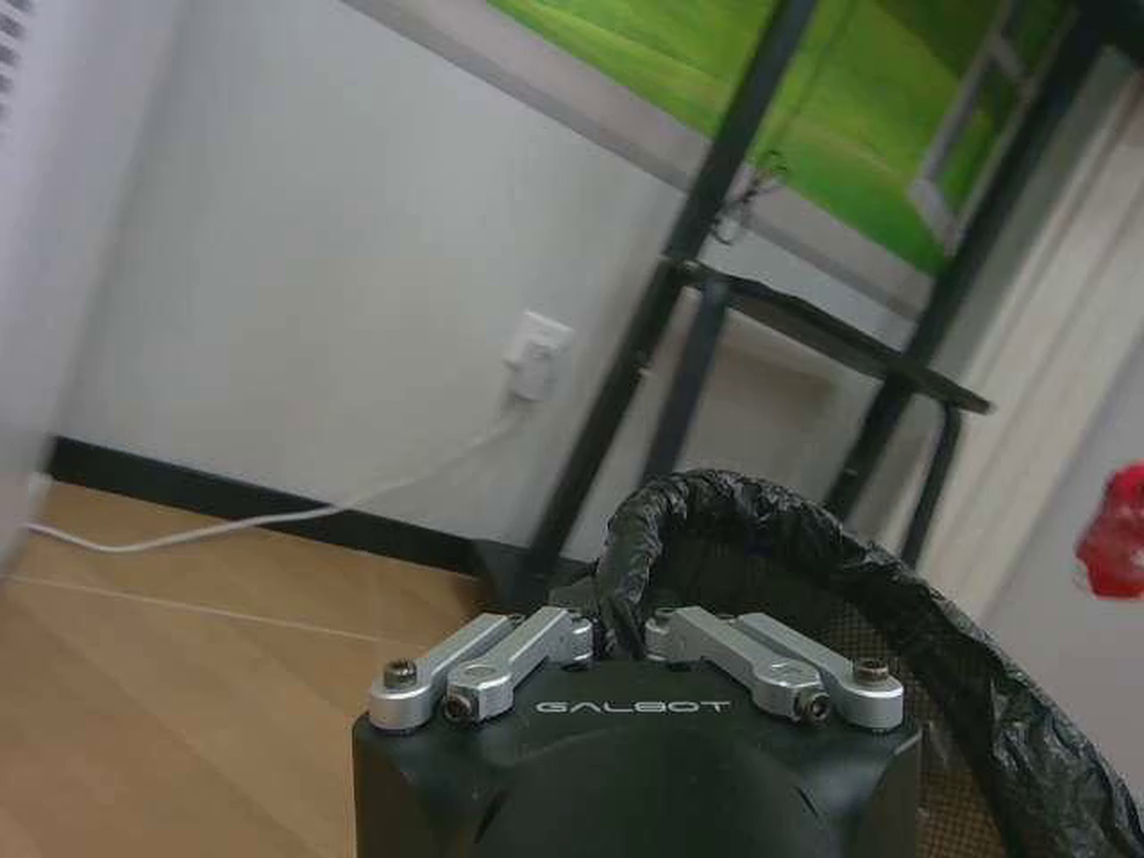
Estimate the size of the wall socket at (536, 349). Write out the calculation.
Physical span ≈ 12.3 cm
Opposite edges: (519, 395), (548, 318)
Apparent span = √((548 − 519)² + (395 − 318)²) = 82 px
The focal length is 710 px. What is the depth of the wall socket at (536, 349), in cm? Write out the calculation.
Distance from the camera = focal length × physical span / apparent span = 710 × 12.3 / 82 = 106.5 cm
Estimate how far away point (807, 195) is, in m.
1.14
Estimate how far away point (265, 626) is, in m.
0.81
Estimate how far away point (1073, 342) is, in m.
1.27
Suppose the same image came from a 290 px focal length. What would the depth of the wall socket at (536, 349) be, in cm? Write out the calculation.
Distance from the camera = focal length × physical span / apparent span = 290 × 12.3 / 82 = 43.5 cm
